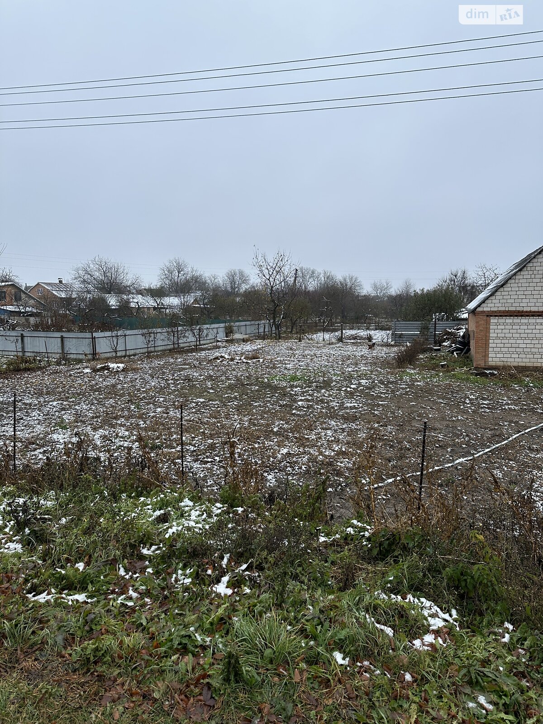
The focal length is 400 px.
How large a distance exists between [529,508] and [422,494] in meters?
1.70

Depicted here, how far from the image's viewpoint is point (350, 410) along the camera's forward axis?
9.38 meters

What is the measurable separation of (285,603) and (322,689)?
0.71 meters

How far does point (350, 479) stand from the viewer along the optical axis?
5.63 metres

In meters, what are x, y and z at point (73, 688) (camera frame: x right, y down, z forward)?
(-1.14, 1.88, 2.31)

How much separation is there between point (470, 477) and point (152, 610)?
126 inches

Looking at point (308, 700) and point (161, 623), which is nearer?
point (308, 700)

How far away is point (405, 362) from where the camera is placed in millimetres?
16094

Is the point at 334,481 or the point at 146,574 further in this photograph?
the point at 334,481

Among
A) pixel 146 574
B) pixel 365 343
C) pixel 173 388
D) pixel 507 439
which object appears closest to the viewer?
pixel 146 574

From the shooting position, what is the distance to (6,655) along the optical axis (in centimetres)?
252

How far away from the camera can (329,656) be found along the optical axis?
8.20 feet

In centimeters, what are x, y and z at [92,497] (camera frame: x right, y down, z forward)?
(-206, 156, 461)

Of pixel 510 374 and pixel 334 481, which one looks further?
pixel 510 374

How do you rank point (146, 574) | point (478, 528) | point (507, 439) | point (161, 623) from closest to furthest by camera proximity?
point (161, 623)
point (146, 574)
point (478, 528)
point (507, 439)

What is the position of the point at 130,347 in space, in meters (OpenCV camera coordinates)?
(-6.90, -0.70, 19.64)

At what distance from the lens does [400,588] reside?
3.17 meters

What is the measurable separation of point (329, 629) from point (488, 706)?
0.96 metres

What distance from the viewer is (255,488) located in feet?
15.5

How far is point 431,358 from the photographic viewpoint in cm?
1788

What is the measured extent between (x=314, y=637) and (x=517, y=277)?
1470cm

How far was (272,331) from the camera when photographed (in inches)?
1336

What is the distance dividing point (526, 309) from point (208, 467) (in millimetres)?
12941
